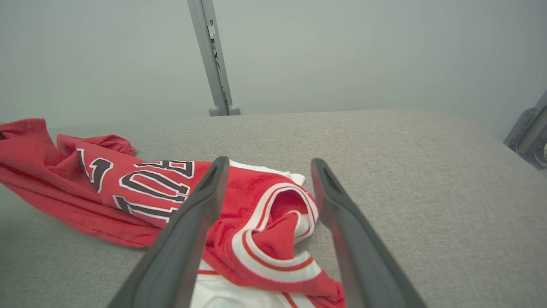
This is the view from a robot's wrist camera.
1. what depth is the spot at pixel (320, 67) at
Around 618 mm.
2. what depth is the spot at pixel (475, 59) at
Around 564 mm.
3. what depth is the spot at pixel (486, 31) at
Around 518 mm.
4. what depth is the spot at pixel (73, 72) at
Around 676 mm.
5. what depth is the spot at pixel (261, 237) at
Around 144 mm.
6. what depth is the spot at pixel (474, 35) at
Around 527 mm.
